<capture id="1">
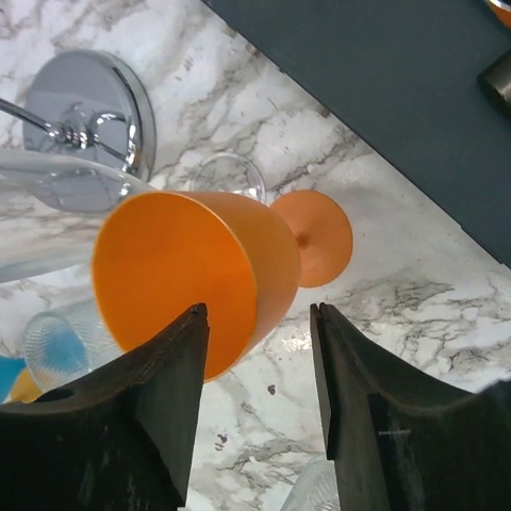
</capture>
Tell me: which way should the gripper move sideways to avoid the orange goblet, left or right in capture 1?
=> right
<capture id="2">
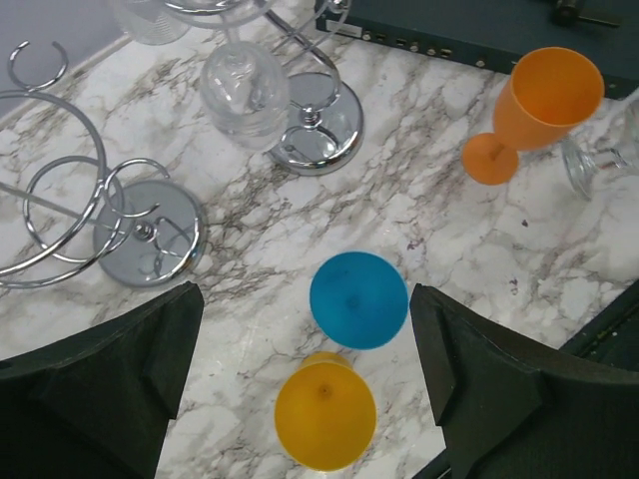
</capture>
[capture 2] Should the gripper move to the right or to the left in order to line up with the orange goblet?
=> right
